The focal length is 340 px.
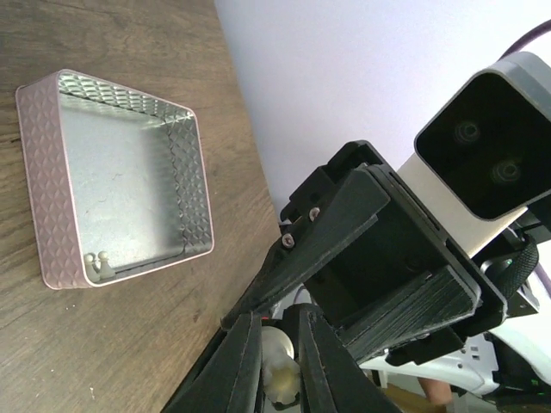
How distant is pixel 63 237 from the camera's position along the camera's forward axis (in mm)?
253

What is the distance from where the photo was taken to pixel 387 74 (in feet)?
1.920

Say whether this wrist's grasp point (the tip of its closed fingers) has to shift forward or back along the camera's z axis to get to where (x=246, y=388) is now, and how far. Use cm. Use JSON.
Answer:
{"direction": "back", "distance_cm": 3.6}

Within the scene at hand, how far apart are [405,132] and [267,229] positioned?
1.024ft

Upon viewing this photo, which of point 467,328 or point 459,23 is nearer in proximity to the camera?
point 467,328

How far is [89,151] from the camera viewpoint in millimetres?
317

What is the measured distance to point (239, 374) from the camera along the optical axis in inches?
2.38

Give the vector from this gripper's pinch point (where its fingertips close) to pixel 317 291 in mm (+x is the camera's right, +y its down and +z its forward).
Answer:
(19, 8, 80)

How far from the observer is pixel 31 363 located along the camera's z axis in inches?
9.95

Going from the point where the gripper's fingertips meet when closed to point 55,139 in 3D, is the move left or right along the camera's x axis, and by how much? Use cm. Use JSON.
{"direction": "left", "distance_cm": 16.7}

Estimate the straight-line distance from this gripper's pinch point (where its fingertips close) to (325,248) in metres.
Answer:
0.035

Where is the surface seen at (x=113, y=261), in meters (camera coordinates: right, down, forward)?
(-0.161, 0.050, 0.326)

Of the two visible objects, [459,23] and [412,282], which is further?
[459,23]

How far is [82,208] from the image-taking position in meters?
0.303

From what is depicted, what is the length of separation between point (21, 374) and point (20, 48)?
257mm

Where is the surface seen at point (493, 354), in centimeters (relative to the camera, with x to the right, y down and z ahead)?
(25.5, 17.3, 39.6)

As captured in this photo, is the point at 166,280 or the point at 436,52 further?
the point at 436,52

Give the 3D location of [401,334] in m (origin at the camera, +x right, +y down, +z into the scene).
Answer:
(0.041, 0.042, 0.112)

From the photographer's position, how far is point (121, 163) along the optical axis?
351mm

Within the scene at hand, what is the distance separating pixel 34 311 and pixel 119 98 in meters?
0.206

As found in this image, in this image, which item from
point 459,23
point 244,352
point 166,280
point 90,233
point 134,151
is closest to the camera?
point 244,352

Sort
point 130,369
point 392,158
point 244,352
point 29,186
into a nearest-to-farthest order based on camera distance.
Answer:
1. point 244,352
2. point 29,186
3. point 130,369
4. point 392,158

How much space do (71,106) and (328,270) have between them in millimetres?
284

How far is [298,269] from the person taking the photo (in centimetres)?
11.1

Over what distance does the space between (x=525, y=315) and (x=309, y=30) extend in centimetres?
54.3

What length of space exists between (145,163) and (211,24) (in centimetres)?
31.3

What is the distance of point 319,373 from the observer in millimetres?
60
